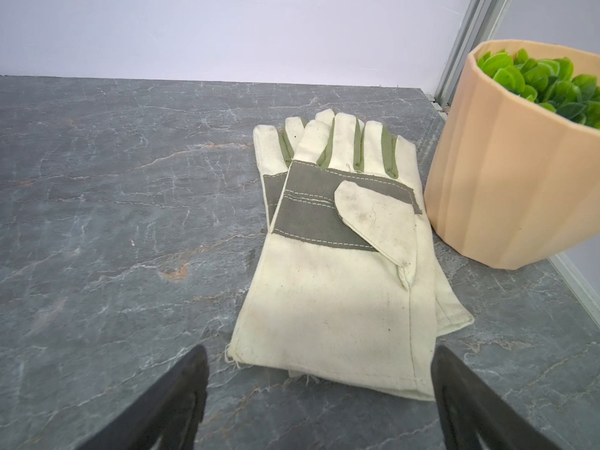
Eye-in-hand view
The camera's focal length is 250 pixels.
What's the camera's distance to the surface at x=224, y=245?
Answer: Looks like 8.3 inches.
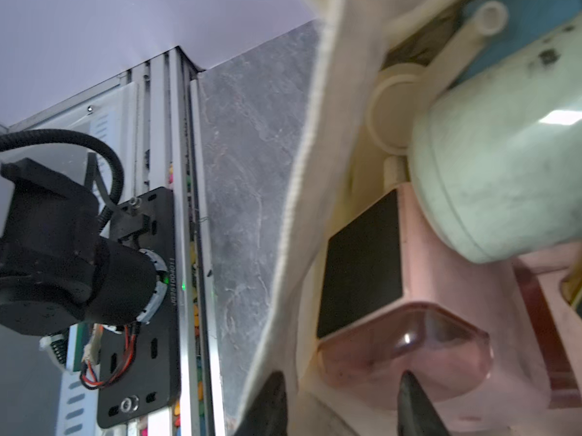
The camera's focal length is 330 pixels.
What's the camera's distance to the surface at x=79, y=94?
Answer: Looks like 20.1 inches.
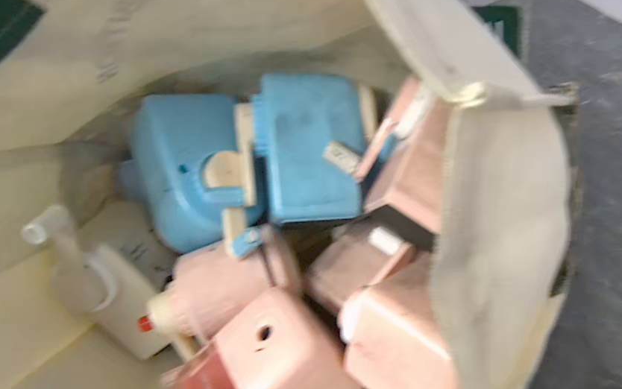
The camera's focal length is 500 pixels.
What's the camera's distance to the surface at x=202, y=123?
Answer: Looks like 12.2 inches.
